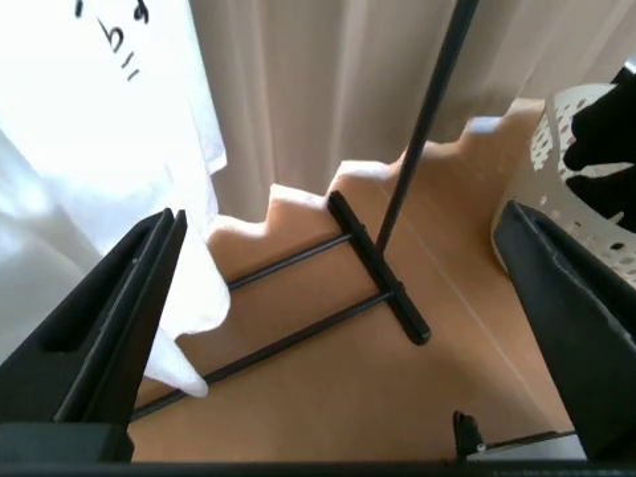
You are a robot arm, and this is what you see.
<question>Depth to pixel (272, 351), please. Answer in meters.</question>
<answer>0.863 meters</answer>
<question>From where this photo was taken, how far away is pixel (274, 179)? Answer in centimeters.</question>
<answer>103.6 centimeters</answer>
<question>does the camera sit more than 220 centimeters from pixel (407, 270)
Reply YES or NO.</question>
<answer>NO</answer>
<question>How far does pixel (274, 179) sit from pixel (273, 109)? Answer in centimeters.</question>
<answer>22.9 centimeters</answer>
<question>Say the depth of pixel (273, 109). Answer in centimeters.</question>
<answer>83.4 centimeters</answer>
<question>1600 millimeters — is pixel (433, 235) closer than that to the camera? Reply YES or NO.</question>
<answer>YES</answer>
